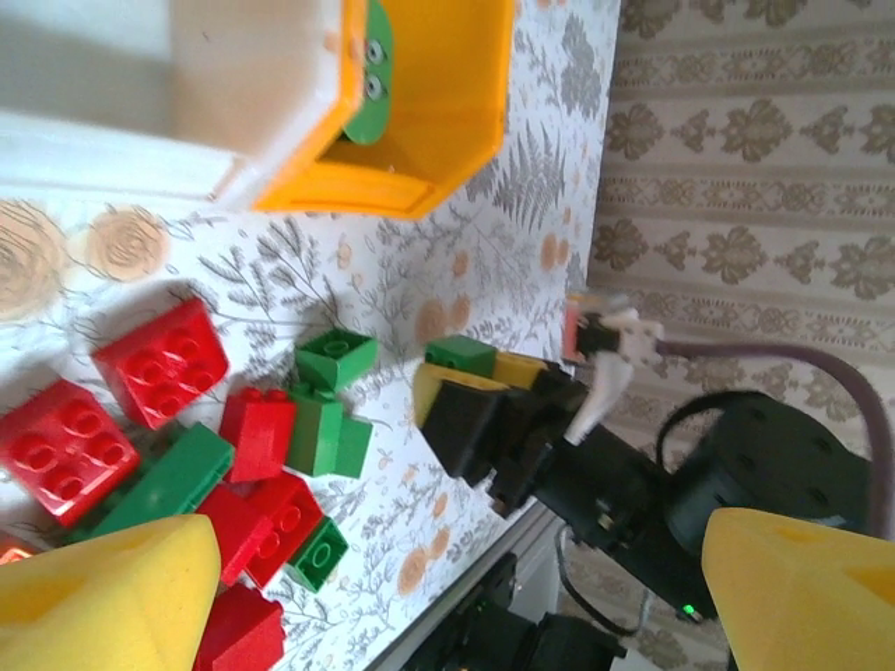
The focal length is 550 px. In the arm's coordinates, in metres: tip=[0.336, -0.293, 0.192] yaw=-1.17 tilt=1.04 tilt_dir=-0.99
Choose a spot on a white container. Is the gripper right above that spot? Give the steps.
White container: at (141, 101)
Spot straight below the gripper: (10, 369)
Gap right in the picture: about 0.058 m
Gap up in the picture: about 0.087 m
Picture right, in the arm's axes = (cos(yaw), sin(yaw)) = (cos(-1.17), sin(-1.17)) = (0.390, -0.921)
Picture up, in the arm's axes = (-sin(yaw), cos(yaw)) = (0.921, 0.390)
Move = gap right * picture right + gap up * picture up = 0.058 * (0.390, -0.921) + 0.087 * (0.921, 0.390) = (0.103, -0.019) m
Target = tip + move = (0.336, -0.293) + (0.103, -0.019) = (0.439, -0.312) m
Distance to move = sqrt(0.103^2 + (-0.019)^2) = 0.105 m
Lined up (within 0.02 m)? 0.105 >= 0.02, so no
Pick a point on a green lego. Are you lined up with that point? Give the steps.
Green lego: at (462, 352)
Spot straight below the gripper: (10, 369)
Gap right in the picture: about 0.213 m
Gap up in the picture: about -0.050 m, after correcting for the viewing angle (in raw pixels, the point is above the landing spot)
Picture right, in the arm's axes = (cos(yaw), sin(yaw)) = (cos(-1.17), sin(-1.17)) = (0.390, -0.921)
Picture up, in the arm's axes = (-sin(yaw), cos(yaw)) = (0.921, 0.390)
Move = gap right * picture right + gap up * picture up = 0.213 * (0.390, -0.921) + (-0.050) * (0.921, 0.390) = (0.037, -0.216) m
Target = tip + move = (0.336, -0.293) + (0.037, -0.216) = (0.373, -0.509) m
Distance to move = sqrt(0.037^2 + (-0.216)^2) = 0.219 m
Lined up (within 0.02 m)? 0.219 >= 0.02, so no
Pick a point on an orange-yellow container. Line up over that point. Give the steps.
Orange-yellow container: at (452, 45)
Spot straight below the gripper: (10, 369)
Gap right in the picture: about 0.193 m
Gap up in the picture: about 0.121 m
Picture right, in the arm's axes = (cos(yaw), sin(yaw)) = (cos(-1.17), sin(-1.17)) = (0.390, -0.921)
Picture up, in the arm's axes = (-sin(yaw), cos(yaw)) = (0.921, 0.390)
Move = gap right * picture right + gap up * picture up = 0.193 * (0.390, -0.921) + 0.121 * (0.921, 0.390) = (0.187, -0.131) m
Target = tip + move = (0.336, -0.293) + (0.187, -0.131) = (0.523, -0.424) m
Distance to move = sqrt(0.187^2 + (-0.131)^2) = 0.228 m
Lined up before the move (within 0.02 m)? 0.228 >= 0.02, so no
